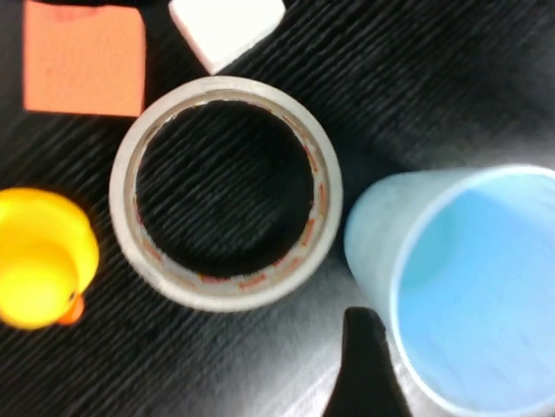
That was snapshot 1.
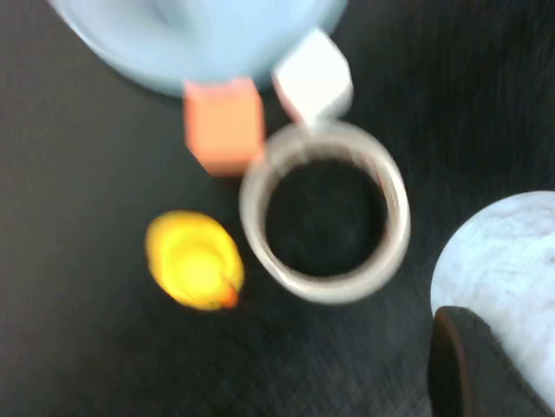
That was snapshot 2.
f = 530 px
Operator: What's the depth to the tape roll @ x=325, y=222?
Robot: Looks like 32.0 centimeters.
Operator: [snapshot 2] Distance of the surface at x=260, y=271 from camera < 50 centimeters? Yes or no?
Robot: Yes
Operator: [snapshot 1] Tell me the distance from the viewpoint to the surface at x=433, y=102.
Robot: I'd estimate 24.0 centimeters.
